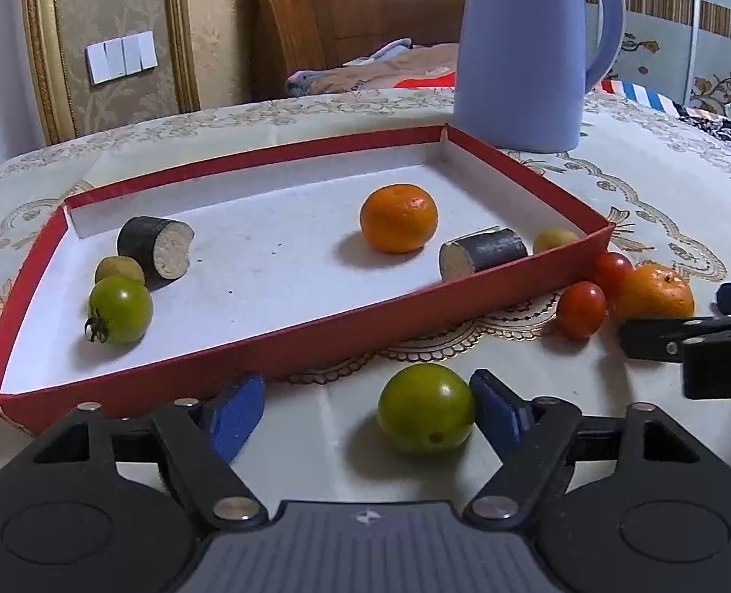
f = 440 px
<question>Along the viewing direction, how far away is the loose green tomato at pixel [425, 416]? In cm, please. Answer in JSON.</question>
<answer>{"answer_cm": 13.3}</answer>
<question>Along the viewing direction, how far away is the spot at [382, 192]? In cm, please. Answer in JSON.</question>
<answer>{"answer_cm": 24.8}</answer>
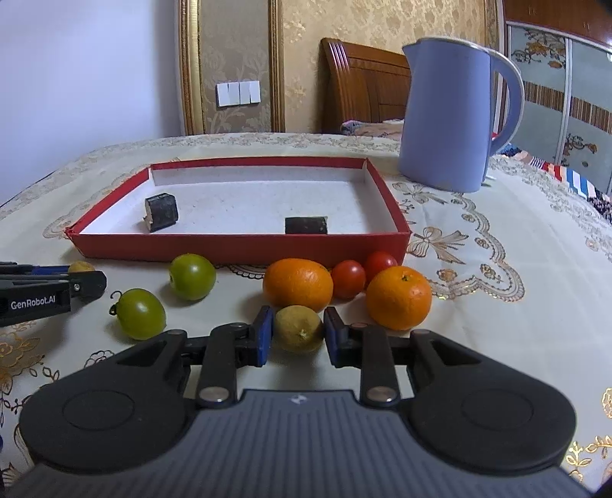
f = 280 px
<question>Along the viewing direction, how far away is the red tray at pixel [237, 247]? In cm, please. Answer in JSON.</question>
<answer>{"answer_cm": 21.8}</answer>
<question>Along the viewing direction, how far away is the spot at [487, 90]? In cm, please. Answer in JSON.</question>
<answer>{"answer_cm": 31.1}</answer>
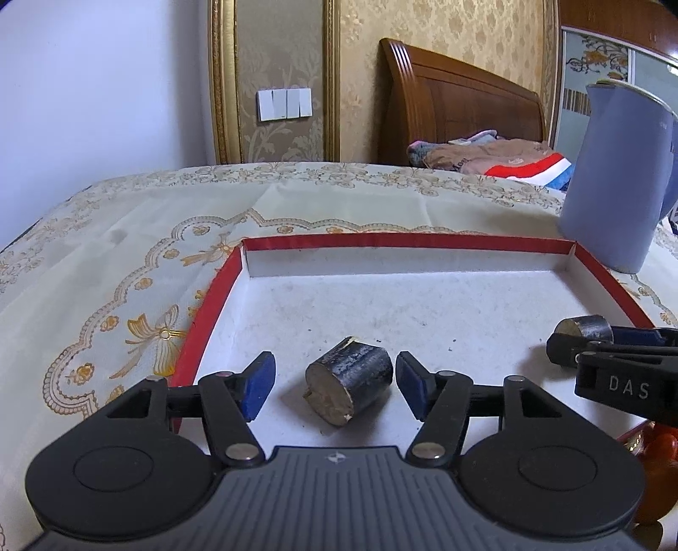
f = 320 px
<question>Along the viewing direction, how far away is the spot at [278, 472]? In cm, please. Answer in JSON.</question>
<answer>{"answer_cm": 5.4}</answer>
<question>Along the viewing direction, how far away is the spot at [253, 352]? In cm, please. Answer in JSON.</question>
<answer>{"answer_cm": 19.1}</answer>
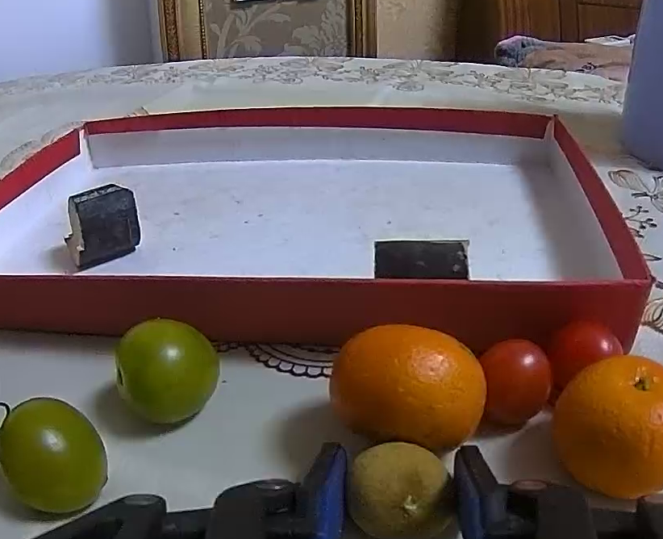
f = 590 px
<question>Along the viewing direction, how far away is the spot at [383, 476]? In cm, please. Answer in JSON.</question>
<answer>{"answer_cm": 12.7}</answer>
<question>Along the viewing direction, how far away is the spot at [256, 219]? In cm, please. Answer in JSON.</question>
<answer>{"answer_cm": 31.6}</answer>
